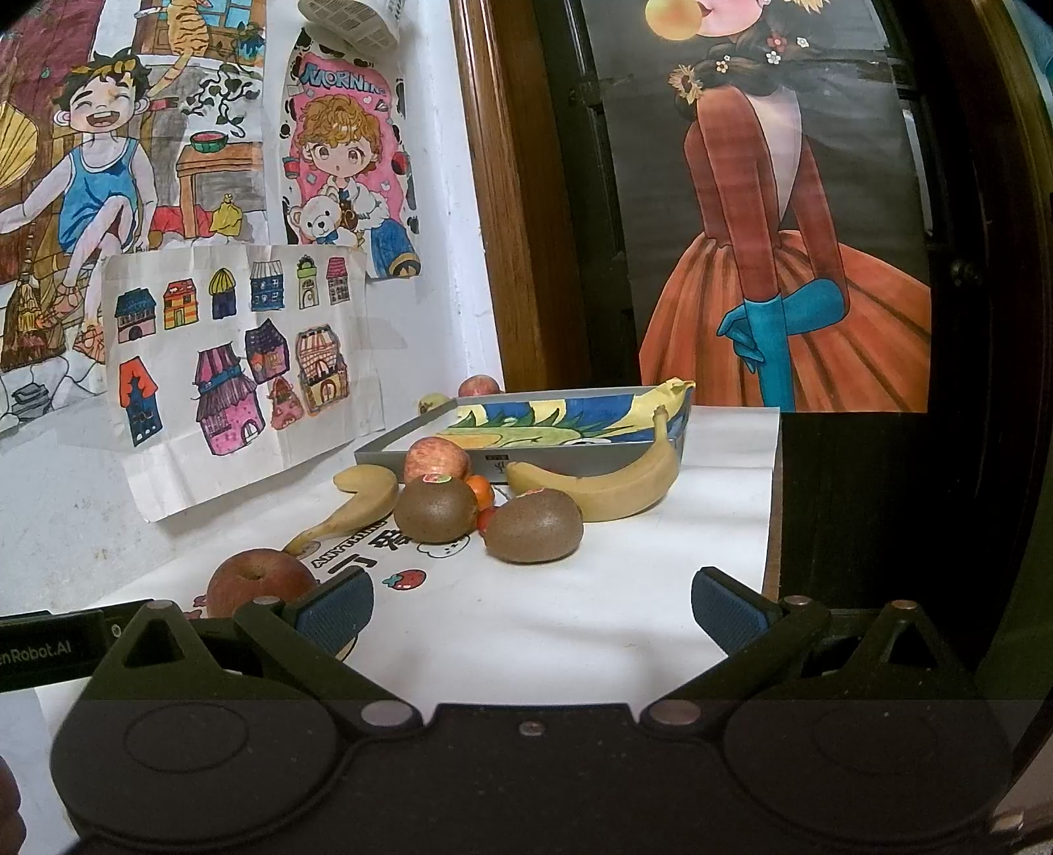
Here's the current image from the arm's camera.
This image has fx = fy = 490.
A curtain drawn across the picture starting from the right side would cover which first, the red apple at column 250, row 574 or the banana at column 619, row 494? the banana
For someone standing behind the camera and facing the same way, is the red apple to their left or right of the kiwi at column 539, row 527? left
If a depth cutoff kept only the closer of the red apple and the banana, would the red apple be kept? yes
